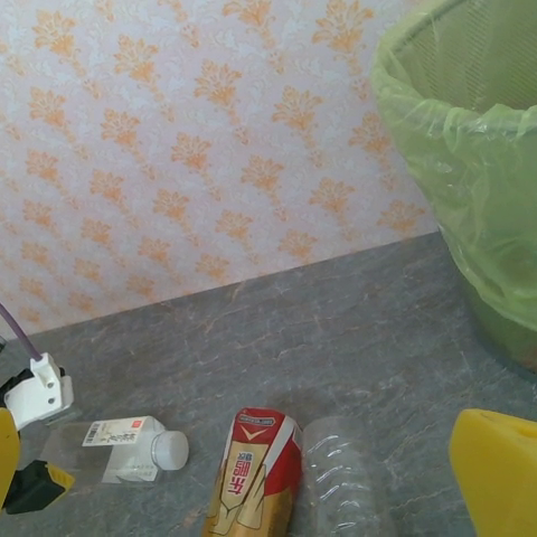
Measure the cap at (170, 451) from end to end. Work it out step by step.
Physical size ≈ 4.4 cm
Endpoints: (170, 431), (170, 470)
Apparent size = 470 - 431 = 39 px
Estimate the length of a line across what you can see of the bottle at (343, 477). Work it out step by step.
Physical size ≈ 5.5 cm
Endpoints: (305, 482), (373, 475)
Apparent size = √((373 - 305)² + (482 - 475)²) = 68 px
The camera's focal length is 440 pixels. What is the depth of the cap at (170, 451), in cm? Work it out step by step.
Depth = focal length × physical size / apparent size = 440 × 4.4 / 39 = 49.6 cm
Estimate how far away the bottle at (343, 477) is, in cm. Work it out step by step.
Depth = focal length × physical size / apparent size = 440 × 5.5 / 68 = 35.6 cm
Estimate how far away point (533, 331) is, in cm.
31.8
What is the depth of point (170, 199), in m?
0.61
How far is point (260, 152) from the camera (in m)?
0.54
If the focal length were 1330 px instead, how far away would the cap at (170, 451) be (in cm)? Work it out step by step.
Depth = focal length × physical size / apparent size = 1330 × 4.4 / 39 = 150.1 cm
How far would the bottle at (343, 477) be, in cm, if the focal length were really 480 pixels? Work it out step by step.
Depth = focal length × physical size / apparent size = 480 × 5.5 / 68 = 38.8 cm
